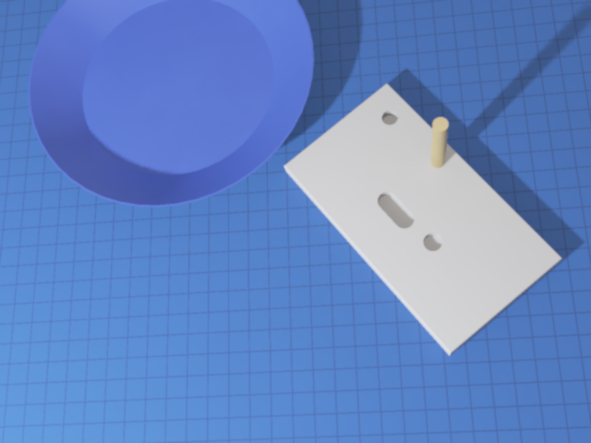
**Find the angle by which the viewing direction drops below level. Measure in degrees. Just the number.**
70

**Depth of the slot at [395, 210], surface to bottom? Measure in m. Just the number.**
0.006

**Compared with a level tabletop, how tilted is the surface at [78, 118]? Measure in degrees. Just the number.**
36

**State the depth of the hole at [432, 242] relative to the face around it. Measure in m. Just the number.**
0.005

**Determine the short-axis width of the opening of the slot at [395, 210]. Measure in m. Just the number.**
0.012

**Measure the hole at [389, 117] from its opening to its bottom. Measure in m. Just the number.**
0.007

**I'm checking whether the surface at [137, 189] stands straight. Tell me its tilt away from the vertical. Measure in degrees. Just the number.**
54

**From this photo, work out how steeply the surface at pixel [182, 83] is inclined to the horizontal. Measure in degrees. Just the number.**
0

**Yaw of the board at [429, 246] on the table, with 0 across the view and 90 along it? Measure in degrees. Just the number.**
51

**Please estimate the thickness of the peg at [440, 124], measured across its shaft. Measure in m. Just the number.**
0.009

